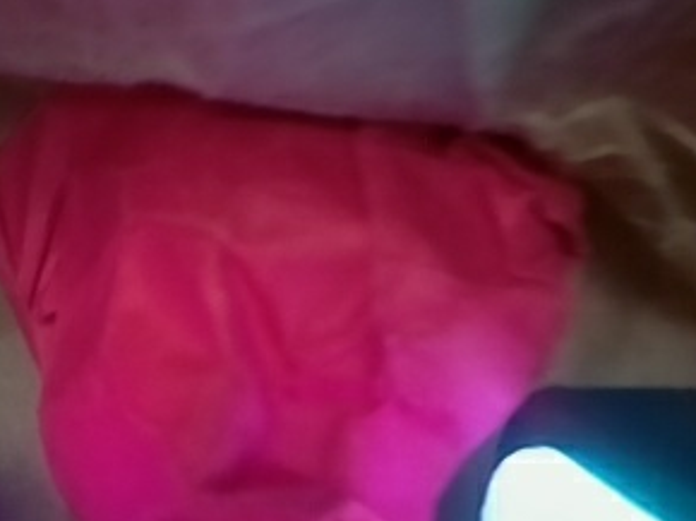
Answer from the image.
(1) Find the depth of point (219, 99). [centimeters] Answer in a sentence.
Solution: In camera coordinates, point (219, 99) has a depth of 6.2 cm.
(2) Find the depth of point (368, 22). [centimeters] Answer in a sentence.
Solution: In camera coordinates, point (368, 22) has a depth of 5.1 cm.
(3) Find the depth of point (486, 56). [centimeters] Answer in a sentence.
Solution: In camera coordinates, point (486, 56) has a depth of 5.4 cm.
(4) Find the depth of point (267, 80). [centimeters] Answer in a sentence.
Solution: In camera coordinates, point (267, 80) has a depth of 5.6 cm.
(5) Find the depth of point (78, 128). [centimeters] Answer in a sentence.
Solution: In camera coordinates, point (78, 128) has a depth of 6.8 cm.
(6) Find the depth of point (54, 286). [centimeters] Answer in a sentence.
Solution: In camera coordinates, point (54, 286) has a depth of 6.7 cm.
